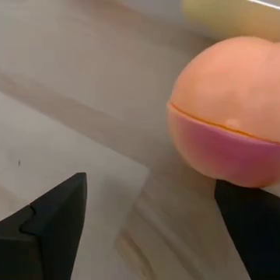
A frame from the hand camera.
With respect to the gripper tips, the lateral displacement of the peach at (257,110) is 0.026 meters to the right.
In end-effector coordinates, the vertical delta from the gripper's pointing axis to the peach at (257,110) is 0.039 meters up.
